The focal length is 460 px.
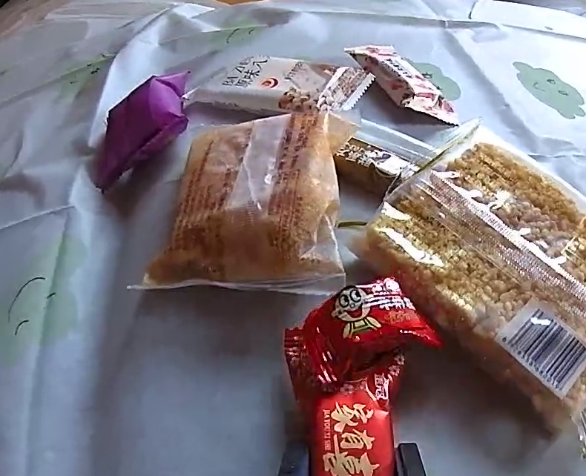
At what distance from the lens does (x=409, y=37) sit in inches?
11.84

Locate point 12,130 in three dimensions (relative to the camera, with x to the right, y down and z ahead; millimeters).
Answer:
(-203, -88, 280)

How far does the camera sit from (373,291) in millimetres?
127

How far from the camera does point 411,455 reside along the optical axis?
0.097 metres

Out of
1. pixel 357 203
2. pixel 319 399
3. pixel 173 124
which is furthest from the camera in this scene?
pixel 173 124

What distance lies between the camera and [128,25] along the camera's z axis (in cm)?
37.6

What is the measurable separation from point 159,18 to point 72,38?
0.130 m

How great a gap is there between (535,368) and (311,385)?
64 millimetres

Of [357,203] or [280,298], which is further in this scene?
[357,203]

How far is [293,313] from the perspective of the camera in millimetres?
155

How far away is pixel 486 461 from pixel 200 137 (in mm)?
164

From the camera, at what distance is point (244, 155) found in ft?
0.570

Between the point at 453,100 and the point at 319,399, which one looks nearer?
the point at 319,399

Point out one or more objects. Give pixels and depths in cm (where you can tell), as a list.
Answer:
- white packet [264, 85]: 23.3 cm
- cloud-print tablecloth [145, 411]: 13.8 cm
- clear rice-puff bar pack [516, 263]
- golden cake pack [257, 204]: 15.6 cm
- small red packet [364, 322]: 12.0 cm
- long red snack packet [353, 471]: 9.4 cm

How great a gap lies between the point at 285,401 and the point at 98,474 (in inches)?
2.70

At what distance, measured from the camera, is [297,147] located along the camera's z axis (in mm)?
168

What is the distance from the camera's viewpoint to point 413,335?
0.392 ft

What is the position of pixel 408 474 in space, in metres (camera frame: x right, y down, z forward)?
(0.025, 0.052, 0.089)
